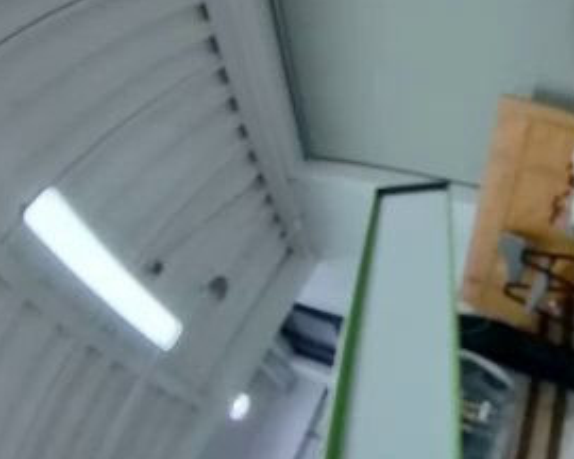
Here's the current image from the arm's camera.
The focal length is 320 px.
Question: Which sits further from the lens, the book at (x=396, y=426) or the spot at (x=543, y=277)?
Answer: the spot at (x=543, y=277)

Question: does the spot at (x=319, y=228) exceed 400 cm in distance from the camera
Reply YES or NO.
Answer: NO

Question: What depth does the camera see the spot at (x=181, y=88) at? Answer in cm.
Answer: 224.6 cm

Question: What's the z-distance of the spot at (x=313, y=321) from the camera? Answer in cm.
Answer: 633.1 cm

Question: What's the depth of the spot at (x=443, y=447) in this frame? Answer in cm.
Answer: 5.8 cm

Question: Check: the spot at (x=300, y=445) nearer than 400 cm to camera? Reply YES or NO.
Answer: NO

